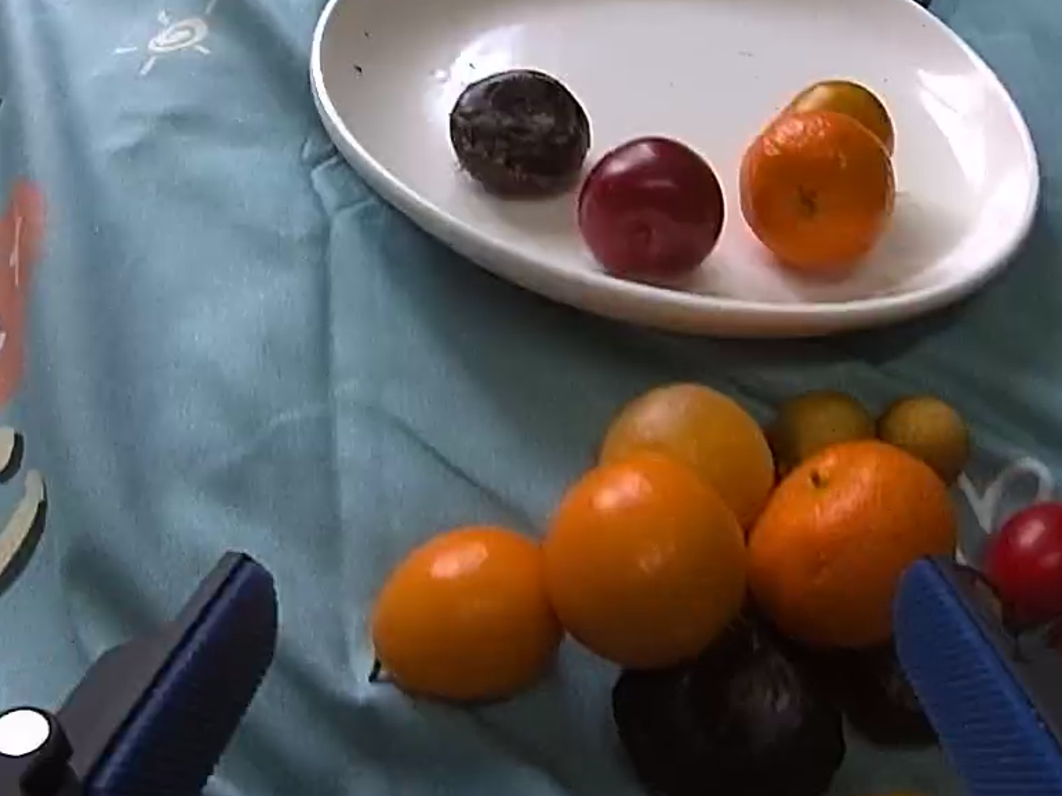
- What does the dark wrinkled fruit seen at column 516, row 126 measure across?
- 4.1 centimeters
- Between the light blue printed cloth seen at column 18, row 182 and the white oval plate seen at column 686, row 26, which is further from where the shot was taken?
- The white oval plate
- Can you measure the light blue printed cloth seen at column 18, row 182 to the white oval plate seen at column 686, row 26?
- 26.1 centimeters
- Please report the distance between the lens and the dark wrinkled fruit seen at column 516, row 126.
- 24.5 centimeters
